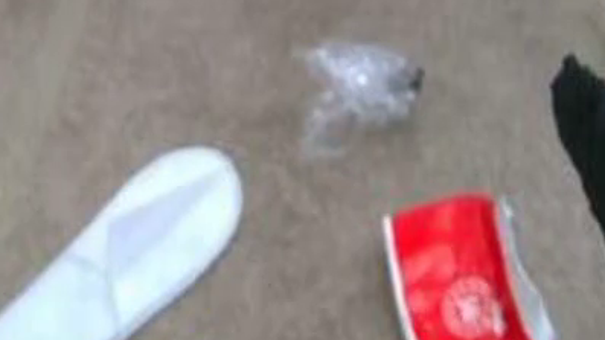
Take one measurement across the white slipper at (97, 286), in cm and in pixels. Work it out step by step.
Physical size: about 9.0 cm
Opposite edges: (63, 251), (138, 329)
Size in the image = sqrt((138 - 63)^2 + (329 - 251)^2) = 108 px
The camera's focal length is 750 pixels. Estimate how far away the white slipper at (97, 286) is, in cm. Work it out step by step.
Depth = focal length * physical size / size in the image = 750 * 9.0 / 108 = 62.5 cm
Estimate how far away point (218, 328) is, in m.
0.591
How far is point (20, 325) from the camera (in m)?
0.604
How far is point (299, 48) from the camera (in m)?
0.782
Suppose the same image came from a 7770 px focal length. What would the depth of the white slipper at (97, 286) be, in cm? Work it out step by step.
Depth = focal length * physical size / size in the image = 7770 * 9.0 / 108 = 647.5 cm
